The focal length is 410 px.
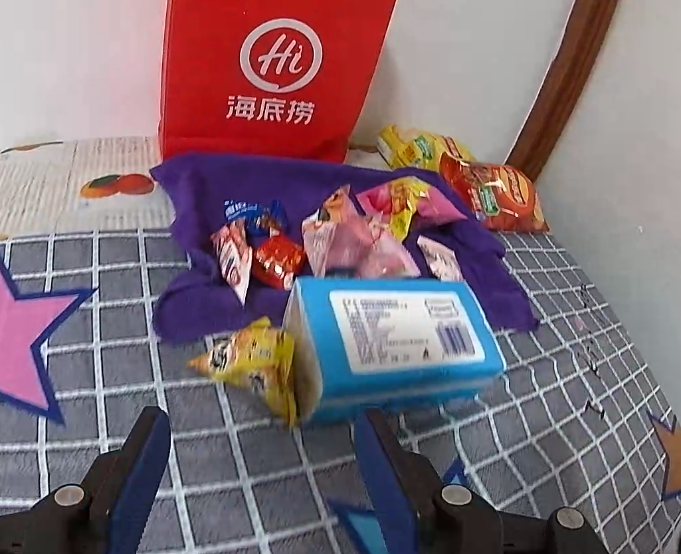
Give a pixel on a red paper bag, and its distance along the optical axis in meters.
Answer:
[276,48], 0.358 meters

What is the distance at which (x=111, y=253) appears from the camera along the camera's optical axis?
31.2 centimetres

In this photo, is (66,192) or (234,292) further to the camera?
(66,192)

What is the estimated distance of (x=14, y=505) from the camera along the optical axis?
0.153m

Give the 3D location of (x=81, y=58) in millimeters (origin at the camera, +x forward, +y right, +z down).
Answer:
(364, -290, -273)

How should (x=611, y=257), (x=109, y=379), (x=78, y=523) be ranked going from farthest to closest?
(x=611, y=257), (x=109, y=379), (x=78, y=523)

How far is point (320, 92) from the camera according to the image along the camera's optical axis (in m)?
0.414

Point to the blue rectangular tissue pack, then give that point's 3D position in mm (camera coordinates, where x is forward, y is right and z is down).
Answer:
(392,346), at (267, 35, 45)

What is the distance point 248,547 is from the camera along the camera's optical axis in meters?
0.194

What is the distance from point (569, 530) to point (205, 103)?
0.431 m

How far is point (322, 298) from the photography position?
275 mm

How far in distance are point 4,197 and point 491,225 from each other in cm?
59.8

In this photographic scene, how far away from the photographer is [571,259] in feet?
1.972

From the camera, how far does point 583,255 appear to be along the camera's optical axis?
71.2cm

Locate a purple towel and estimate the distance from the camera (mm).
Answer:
(196, 196), 359 mm

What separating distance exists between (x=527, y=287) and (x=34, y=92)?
2.158ft

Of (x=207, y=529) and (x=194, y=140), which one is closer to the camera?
(x=207, y=529)

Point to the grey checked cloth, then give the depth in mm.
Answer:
(242, 522), 204 mm

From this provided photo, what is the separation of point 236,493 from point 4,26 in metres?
0.533

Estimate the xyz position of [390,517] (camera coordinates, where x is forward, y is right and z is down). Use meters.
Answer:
(0.080, 0.014, 0.053)

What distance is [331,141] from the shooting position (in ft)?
1.543
